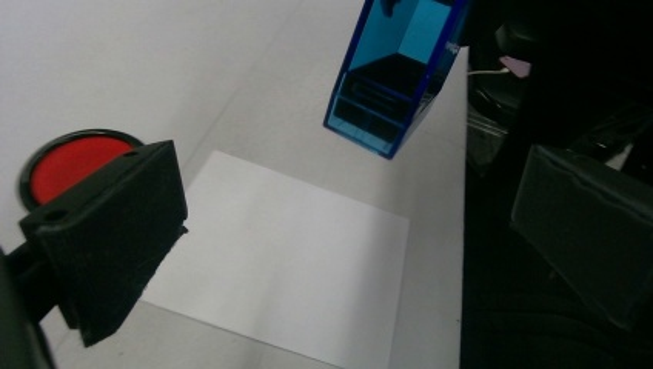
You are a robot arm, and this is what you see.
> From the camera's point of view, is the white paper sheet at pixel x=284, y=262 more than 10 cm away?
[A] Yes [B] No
[A] Yes
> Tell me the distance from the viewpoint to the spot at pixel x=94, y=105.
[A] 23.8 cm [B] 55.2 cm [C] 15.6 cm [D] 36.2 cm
[A] 23.8 cm
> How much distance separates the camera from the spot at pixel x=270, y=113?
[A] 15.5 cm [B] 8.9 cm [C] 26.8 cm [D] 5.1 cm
[C] 26.8 cm
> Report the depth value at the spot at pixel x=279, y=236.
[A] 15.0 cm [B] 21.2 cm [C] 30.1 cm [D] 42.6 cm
[B] 21.2 cm
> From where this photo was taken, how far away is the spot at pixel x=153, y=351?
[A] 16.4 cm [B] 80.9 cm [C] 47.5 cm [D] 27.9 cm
[A] 16.4 cm
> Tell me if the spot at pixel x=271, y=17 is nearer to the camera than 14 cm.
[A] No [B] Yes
[A] No
